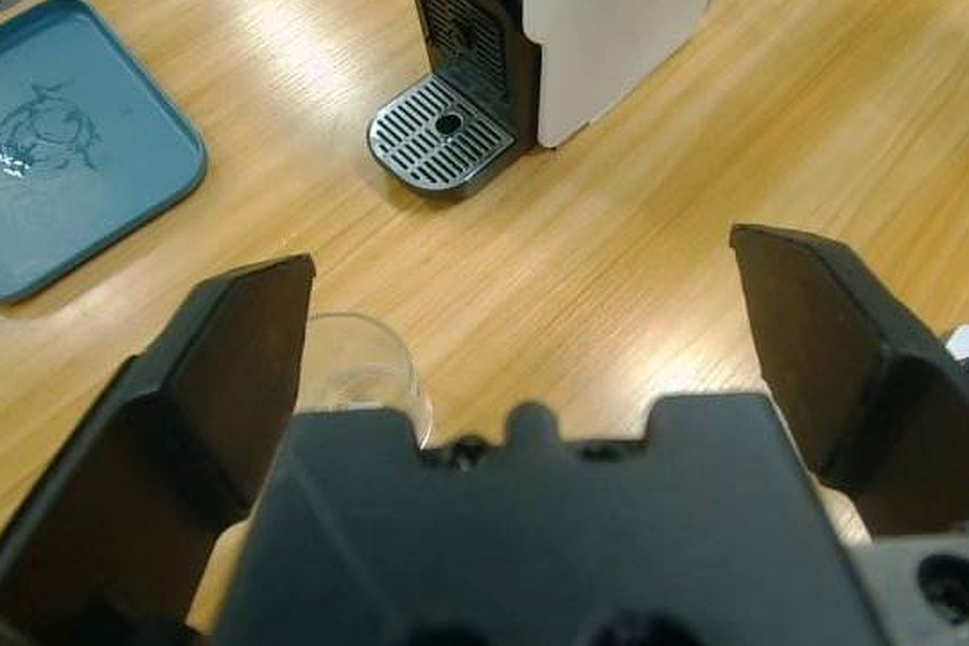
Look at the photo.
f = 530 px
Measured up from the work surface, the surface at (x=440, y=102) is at 25 millimetres.
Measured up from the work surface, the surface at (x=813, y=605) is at 267 millimetres.
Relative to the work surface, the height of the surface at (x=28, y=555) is 252 millimetres.
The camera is 314 millimetres above the work surface.
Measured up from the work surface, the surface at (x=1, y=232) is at 0 millimetres.
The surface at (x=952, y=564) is 261 millimetres above the work surface.
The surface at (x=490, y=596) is 265 millimetres above the work surface.
